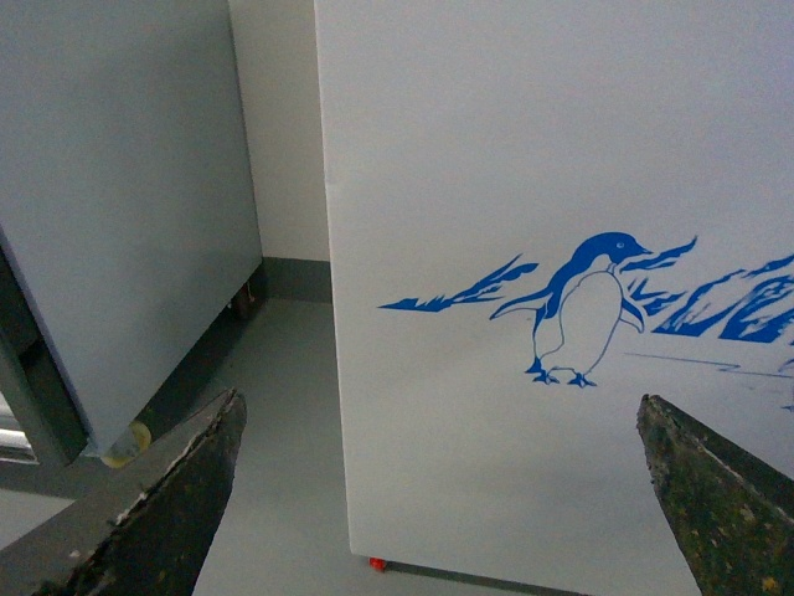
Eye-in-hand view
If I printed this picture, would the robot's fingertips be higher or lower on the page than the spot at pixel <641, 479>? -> higher
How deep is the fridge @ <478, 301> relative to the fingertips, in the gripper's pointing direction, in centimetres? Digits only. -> 20.8
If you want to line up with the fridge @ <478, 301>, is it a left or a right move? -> right
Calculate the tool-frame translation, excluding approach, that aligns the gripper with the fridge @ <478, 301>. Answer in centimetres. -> 4.5 right and 9.2 down
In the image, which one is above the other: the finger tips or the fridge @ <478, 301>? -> the fridge @ <478, 301>
